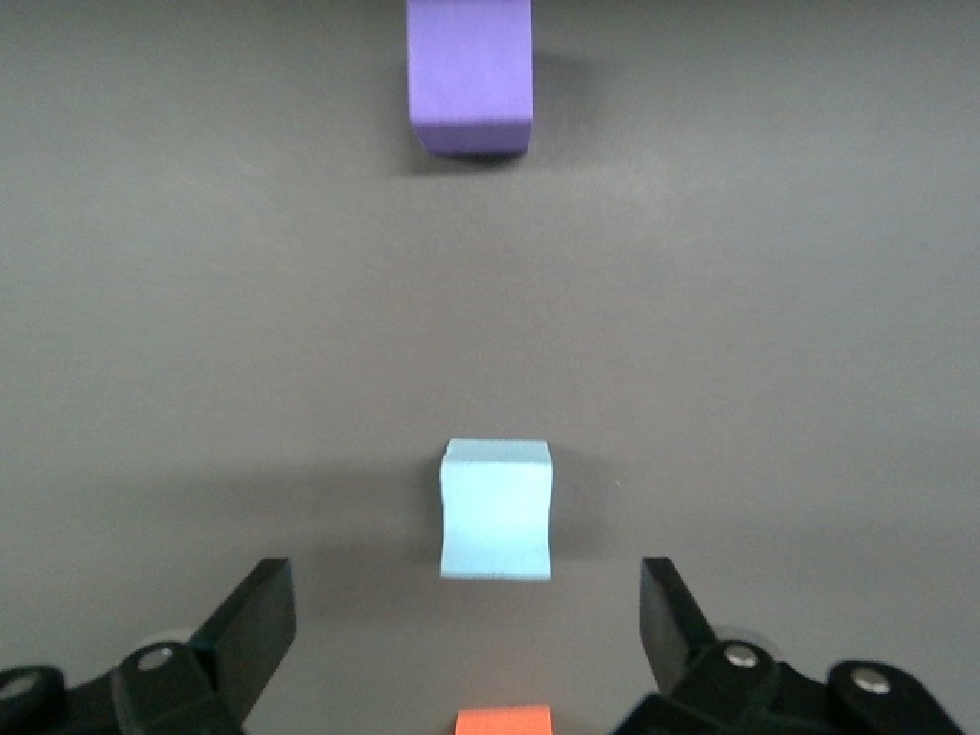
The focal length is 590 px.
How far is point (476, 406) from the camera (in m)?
0.363
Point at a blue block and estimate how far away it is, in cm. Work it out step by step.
Pixel: (495, 507)
Edge pixels: (441, 509), (550, 509)
Apparent span = 550 - 441 = 109 px
Real span ≈ 5.6 cm
Distance from the camera = focal length * real span / apparent span = 590 * 5.6 / 109 = 30.3 cm
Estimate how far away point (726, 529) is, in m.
0.367
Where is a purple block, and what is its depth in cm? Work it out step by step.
Pixel: (472, 77)
Edge pixels: (408, 78), (532, 78)
Apparent span = 532 - 408 = 124 px
Real span ≈ 6.2 cm
Distance from the camera = focal length * real span / apparent span = 590 * 6.2 / 124 = 29.5 cm
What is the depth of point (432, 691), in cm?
38.0
